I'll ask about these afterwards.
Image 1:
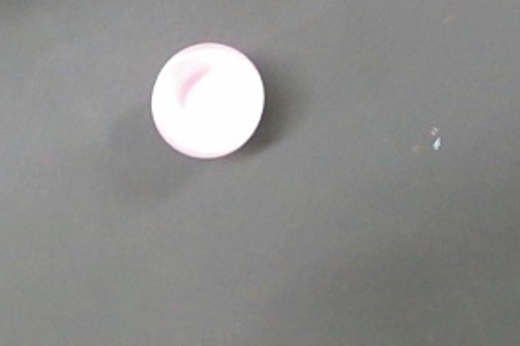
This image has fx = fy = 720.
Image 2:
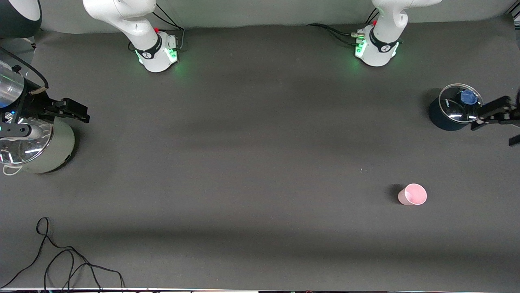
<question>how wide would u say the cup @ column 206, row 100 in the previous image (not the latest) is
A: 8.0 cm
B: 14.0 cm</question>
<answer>A</answer>
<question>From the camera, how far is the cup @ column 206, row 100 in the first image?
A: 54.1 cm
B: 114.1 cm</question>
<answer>A</answer>
